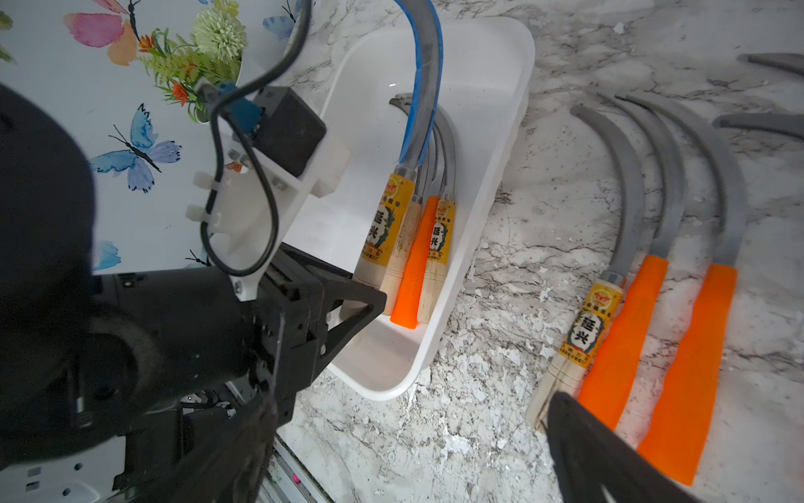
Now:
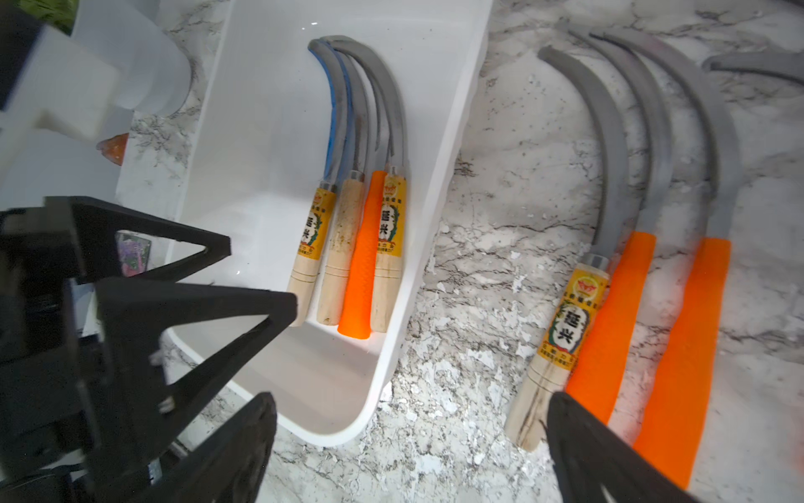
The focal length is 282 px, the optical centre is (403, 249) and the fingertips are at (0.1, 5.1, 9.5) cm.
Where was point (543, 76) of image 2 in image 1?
[574, 127]
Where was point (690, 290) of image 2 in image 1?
[698, 310]
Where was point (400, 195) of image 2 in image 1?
[449, 216]
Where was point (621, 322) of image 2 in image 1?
[634, 332]
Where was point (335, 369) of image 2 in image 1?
[384, 353]
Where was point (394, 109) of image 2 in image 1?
[449, 149]
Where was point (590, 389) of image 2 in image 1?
[603, 389]
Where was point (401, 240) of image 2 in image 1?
[448, 251]
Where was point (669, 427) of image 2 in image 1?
[675, 429]
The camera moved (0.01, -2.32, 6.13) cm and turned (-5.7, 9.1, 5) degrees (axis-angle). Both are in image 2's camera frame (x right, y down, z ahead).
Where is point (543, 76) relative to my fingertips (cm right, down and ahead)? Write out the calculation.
Same point in image 1: (574, 127)
Lens distortion: small
Corrected for the turn = (574, 127) rotated by (5.7, -9.1, -5) degrees = (513, 91)
Disparity in x = 513 - 543 = -30 px
Pixels from centre = 513 - 403 = 110 px
Depth = (focal length * move right - pixels from centre * move ahead) / disparity = (282 * 0.01 - 110 * 6.13) / (-30) = (2.82 - 674.3) / (-30) = -671.48 / (-30) = 22.4 cm
Right of the camera ~ 11.1 cm
Down from the camera ~ -12.8 cm
Offset = (right, down, depth) - fingertips = (11.1, -12.8, 22.4) - (0.1, 5.1, 9.5) = (11.0, -17.9, 12.9) cm
Between the fingers? no
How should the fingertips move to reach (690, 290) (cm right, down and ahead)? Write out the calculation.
Same point in image 1: (698, 310)
Lens distortion: small
Corrected for the turn = (698, 310) rotated by (5.7, -9.1, -5) degrees = (617, 255)
Disparity in x = 617 - 690 = -73 px
Pixels from centre = 617 - 403 = 214 px
Depth = (focal length * move right - pixels from centre * move ahead) / disparity = (282 * 0.01 - 214 * 6.13) / (-73) = (2.82 - 1311.82) / (-73) = -1309 / (-73) = 17.9 cm
Right of the camera ~ 18.3 cm
Down from the camera ~ 2.4 cm
Offset = (right, down, depth) - fingertips = (18.3, 2.4, 17.9) - (0.1, 5.1, 9.5) = (18.2, -2.7, 8.4) cm
Between the fingers? no
